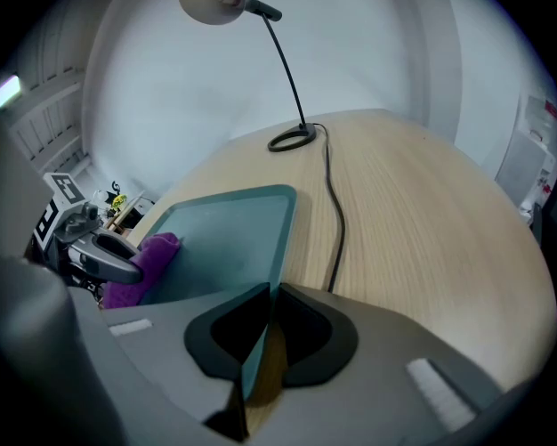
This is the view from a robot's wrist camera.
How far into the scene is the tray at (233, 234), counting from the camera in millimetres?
About 170 mm
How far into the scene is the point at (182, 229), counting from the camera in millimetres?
About 221 mm
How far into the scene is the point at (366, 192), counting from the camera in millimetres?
About 150 mm
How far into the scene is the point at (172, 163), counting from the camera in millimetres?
About 1080 mm
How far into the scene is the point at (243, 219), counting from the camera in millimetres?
About 185 mm
